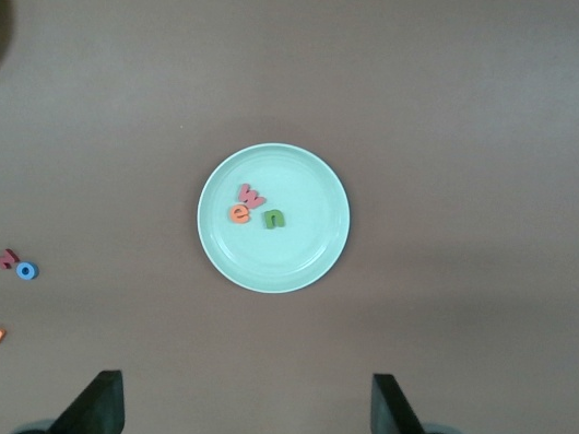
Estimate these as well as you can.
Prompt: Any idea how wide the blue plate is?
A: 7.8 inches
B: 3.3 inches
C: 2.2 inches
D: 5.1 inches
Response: A

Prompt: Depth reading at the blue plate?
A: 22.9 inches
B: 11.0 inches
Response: A

